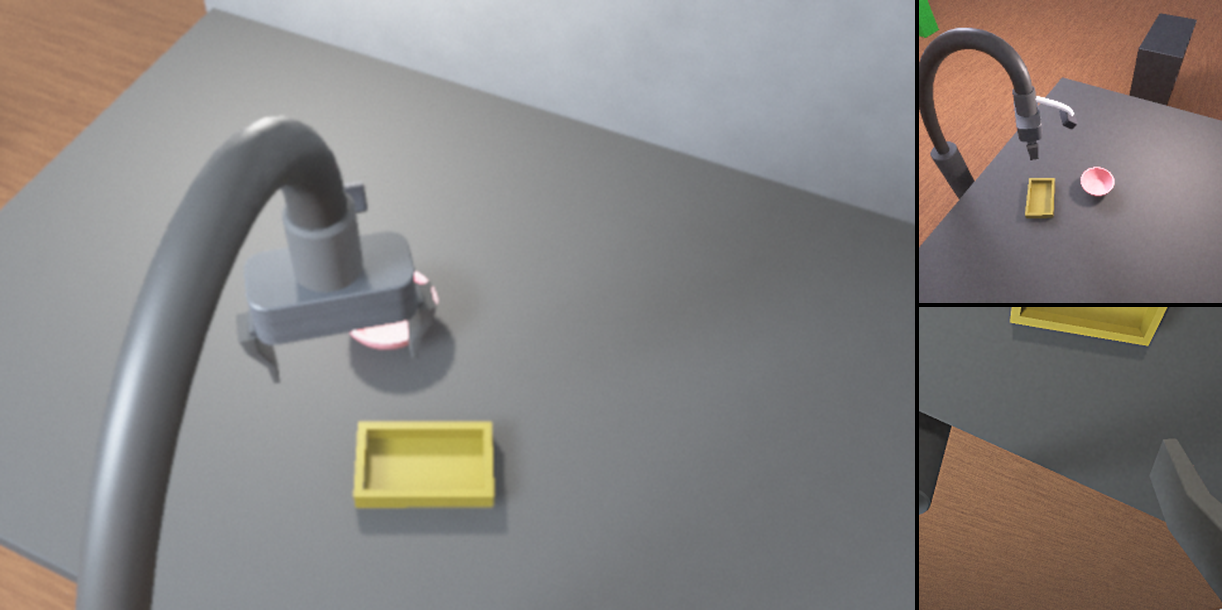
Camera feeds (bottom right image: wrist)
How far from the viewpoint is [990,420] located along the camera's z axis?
35.3 centimetres

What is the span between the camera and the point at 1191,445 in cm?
42.9

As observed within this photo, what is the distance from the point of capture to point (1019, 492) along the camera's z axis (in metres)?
2.08

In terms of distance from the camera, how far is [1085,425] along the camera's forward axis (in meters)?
0.38

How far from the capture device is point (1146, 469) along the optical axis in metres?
0.46

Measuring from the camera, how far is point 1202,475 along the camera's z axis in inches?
19.19

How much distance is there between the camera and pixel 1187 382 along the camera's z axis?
33.9 cm

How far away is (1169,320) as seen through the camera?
0.28 meters
